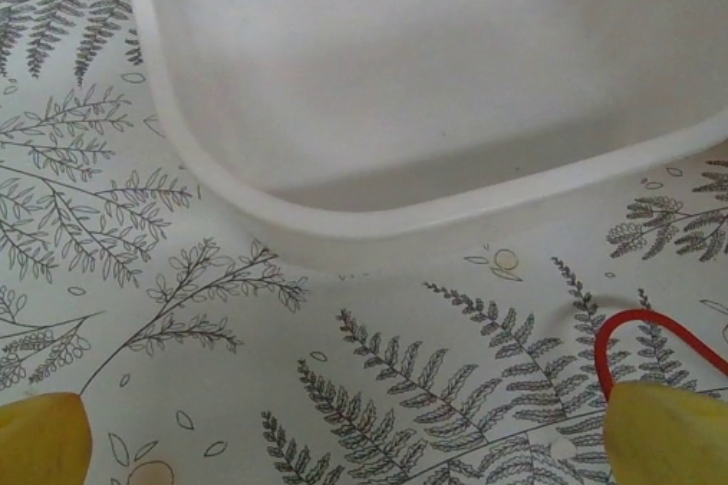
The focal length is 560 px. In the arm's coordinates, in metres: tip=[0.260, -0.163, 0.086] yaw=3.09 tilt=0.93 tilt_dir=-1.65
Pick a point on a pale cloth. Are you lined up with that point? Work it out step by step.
Pale cloth: at (15, 154)
Where the gripper would land, going straight down: (337, 449)
Gap right in the picture ≈ -0.114 m
Gap up in the picture ≈ 0.096 m
Picture right, in the arm's axes = (cos(yaw), sin(yaw)) = (cos(3.09), sin(3.09)) = (-0.999, 0.052)
Picture up, in the arm's axes = (-sin(yaw), cos(yaw)) = (-0.052, -0.999)
Move = gap right × picture right + gap up × picture up = -0.114 × (-0.999, 0.052) + 0.096 × (-0.052, -0.999) = (0.109, -0.102) m
Target = tip + move = (0.260, -0.163) + (0.109, -0.102) = (0.369, -0.265) m
Length of the move = √(0.109² + (-0.102)²) = 0.149 m
Lined up (within 0.02 m)? 0.149 ≥ 0.02, so no
